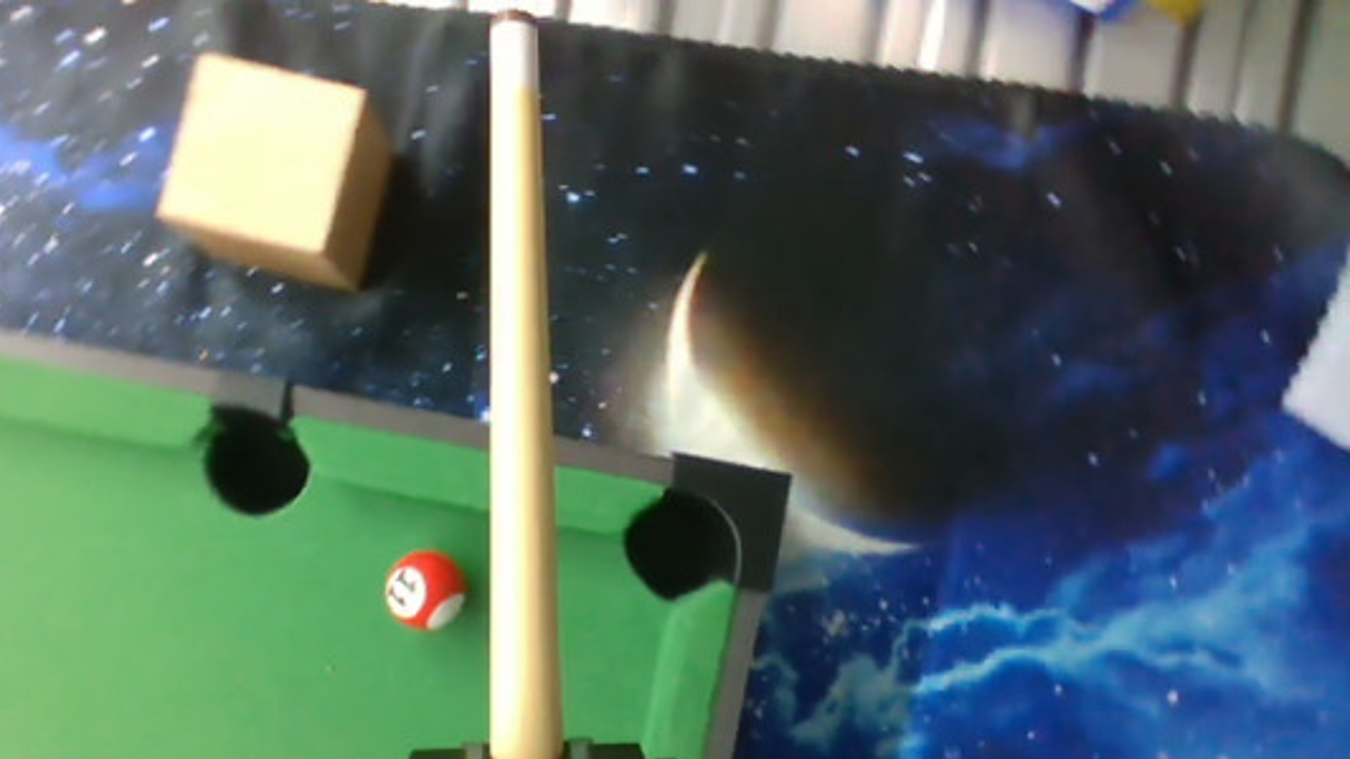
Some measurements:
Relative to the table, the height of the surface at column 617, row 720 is 2.2 in.
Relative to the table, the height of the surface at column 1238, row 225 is 0.0 in.
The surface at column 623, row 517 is 2.7 in above the table.
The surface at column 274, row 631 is 2.1 in above the table.
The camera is 16.9 in above the table.
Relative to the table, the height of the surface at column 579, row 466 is 2.8 in.
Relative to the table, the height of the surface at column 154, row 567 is 2.1 in.
